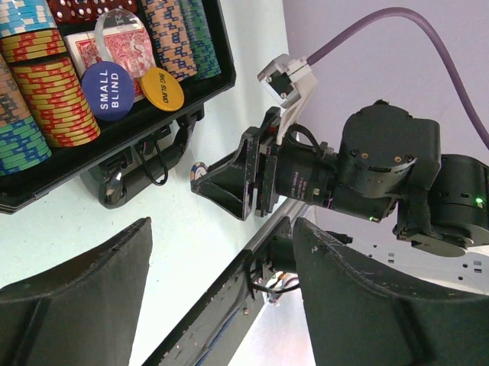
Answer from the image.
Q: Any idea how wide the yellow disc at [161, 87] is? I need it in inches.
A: Approximately 1.7 inches.
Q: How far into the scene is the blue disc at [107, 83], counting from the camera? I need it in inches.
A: 10.4 inches, roughly.
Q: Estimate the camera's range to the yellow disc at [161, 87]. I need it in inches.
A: Looks like 12.4 inches.
